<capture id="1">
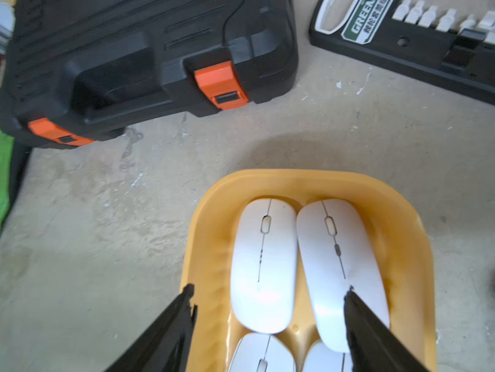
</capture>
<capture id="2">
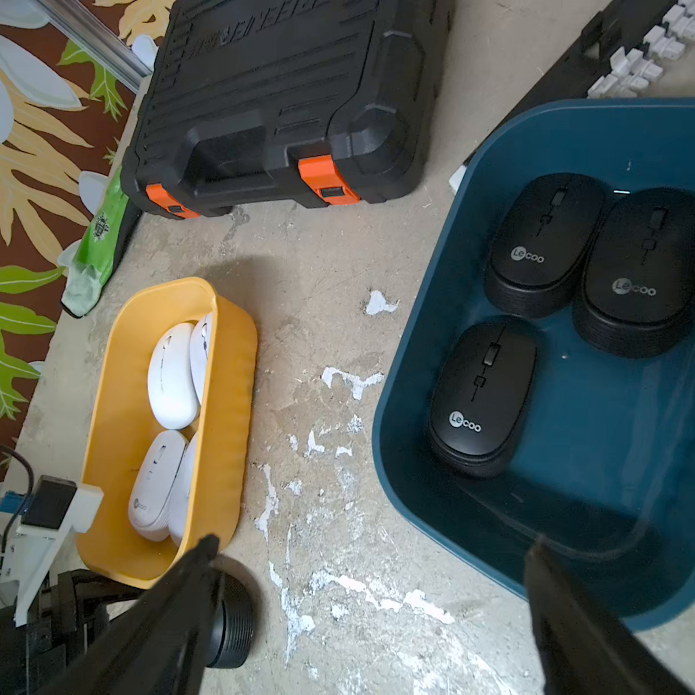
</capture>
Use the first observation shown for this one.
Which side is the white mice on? right
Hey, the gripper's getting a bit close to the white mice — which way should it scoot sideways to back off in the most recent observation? right
